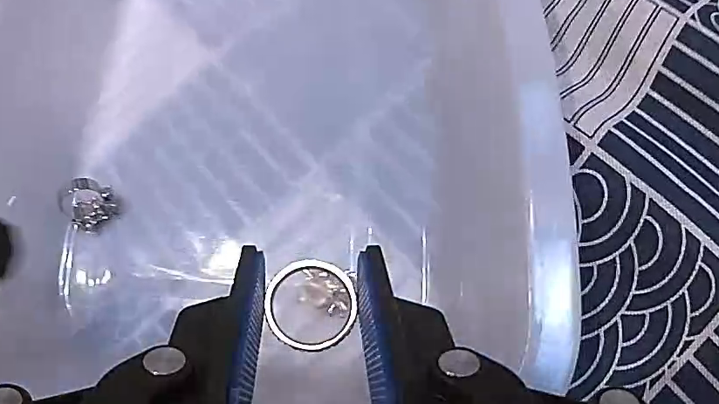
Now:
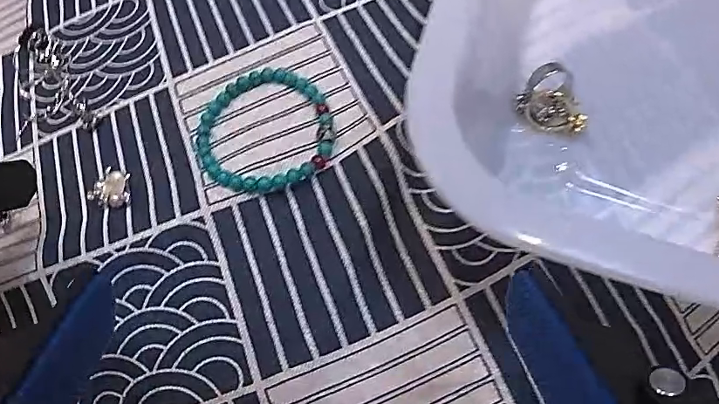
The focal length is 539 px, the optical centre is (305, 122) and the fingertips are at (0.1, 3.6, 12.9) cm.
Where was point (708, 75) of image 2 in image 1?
[306, 101]
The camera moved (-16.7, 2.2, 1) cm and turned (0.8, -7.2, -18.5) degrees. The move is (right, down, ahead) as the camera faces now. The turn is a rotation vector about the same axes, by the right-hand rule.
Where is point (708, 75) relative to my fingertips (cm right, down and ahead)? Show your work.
In image 1: (306, 101)
Lens distortion: too large to triangulate
Depth ≈ 20.5 cm
Right of the camera ≈ 19.4 cm
Down from the camera ≈ -2.3 cm
Offset = (right, down, depth) - fingertips = (19.4, -2.3, 20.5) - (0.1, 3.6, 12.9) = (19.3, -5.9, 7.6) cm
Between the fingers? no
